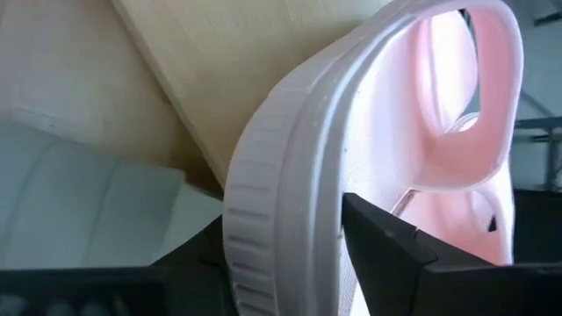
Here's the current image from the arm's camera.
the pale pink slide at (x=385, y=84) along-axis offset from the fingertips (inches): 2.9
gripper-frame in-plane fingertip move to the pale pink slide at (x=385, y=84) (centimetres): 5.1 to the right and 3.6 up
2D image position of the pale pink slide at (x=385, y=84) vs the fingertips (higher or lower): higher
